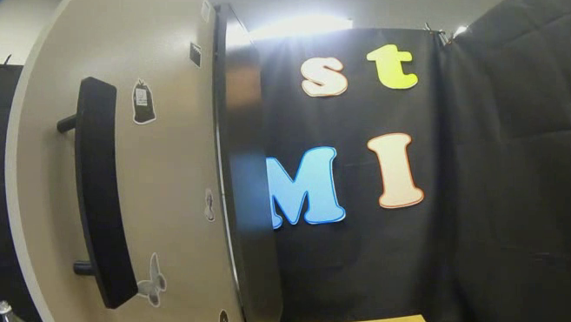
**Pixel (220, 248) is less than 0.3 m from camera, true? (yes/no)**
No.

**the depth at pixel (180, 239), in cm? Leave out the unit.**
25.8

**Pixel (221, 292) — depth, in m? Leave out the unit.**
0.322

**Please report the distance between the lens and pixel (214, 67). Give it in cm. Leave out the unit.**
42.8

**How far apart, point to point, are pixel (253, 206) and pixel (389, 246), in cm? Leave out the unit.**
58.8

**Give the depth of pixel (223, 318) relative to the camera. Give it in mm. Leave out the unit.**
303

